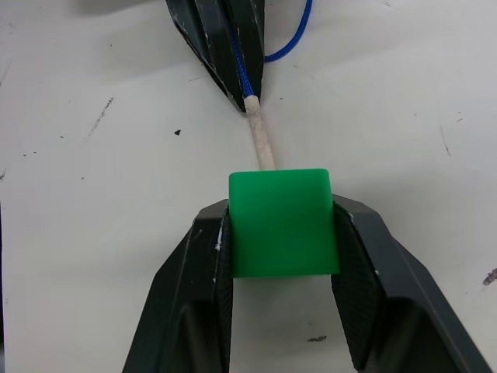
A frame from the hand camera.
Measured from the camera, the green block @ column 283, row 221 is 8 centimeters away.
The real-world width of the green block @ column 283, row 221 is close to 3 centimeters.
